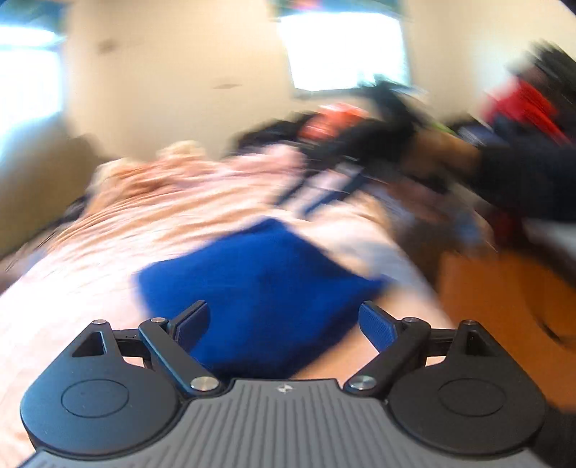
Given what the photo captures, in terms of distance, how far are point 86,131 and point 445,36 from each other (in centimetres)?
357.5

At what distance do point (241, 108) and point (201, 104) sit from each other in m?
0.372

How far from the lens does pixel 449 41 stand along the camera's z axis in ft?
5.913

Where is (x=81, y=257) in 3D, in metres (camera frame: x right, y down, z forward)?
(-0.467, 0.040, 0.500)

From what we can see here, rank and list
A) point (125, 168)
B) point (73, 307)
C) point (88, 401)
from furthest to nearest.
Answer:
point (125, 168) → point (73, 307) → point (88, 401)

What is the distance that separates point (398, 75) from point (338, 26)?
73.5 cm

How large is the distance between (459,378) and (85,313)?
16.12 inches

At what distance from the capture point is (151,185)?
97.3 centimetres

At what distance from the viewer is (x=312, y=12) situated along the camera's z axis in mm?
1792

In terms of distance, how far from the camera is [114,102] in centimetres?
205.5

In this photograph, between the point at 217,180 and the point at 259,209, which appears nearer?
the point at 259,209

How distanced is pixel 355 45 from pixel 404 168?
2.439 meters

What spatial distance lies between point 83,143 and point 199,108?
108.6cm

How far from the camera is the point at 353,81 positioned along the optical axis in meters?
2.085

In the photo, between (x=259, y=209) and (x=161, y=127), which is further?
(x=161, y=127)

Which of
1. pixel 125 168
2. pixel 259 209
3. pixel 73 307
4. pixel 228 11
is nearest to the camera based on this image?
pixel 73 307

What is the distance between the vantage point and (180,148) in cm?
115.4

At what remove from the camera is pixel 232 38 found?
189.7 cm

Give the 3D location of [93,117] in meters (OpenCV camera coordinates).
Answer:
(-1.702, -1.103, 1.790)

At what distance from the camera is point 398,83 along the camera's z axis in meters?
1.995

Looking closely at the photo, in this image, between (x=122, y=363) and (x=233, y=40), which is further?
(x=233, y=40)

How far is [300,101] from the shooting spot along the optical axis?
2161 millimetres

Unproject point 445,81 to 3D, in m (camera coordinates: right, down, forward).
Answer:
(1.634, -1.592, 1.979)
